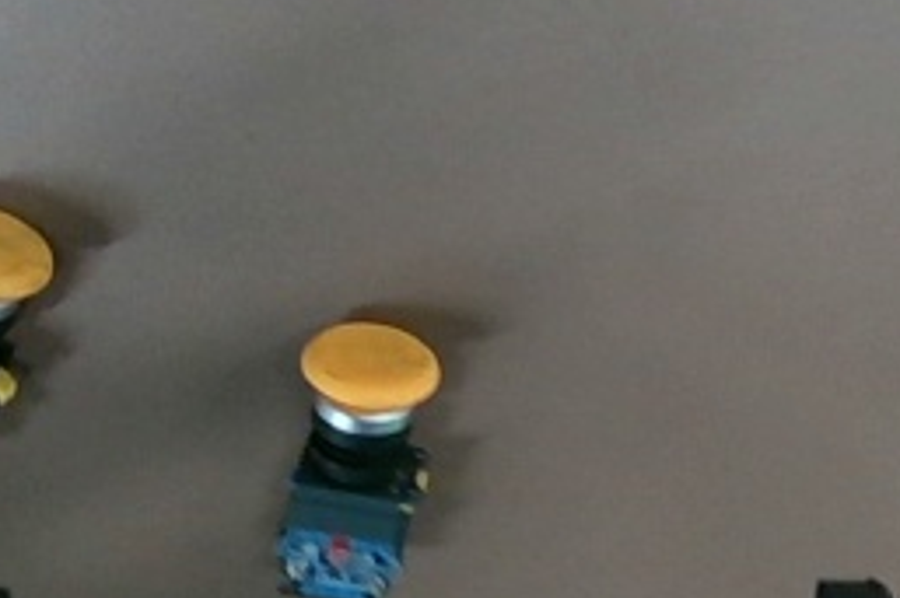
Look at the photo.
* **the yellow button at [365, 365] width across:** 3.8cm
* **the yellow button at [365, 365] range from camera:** 38.2cm
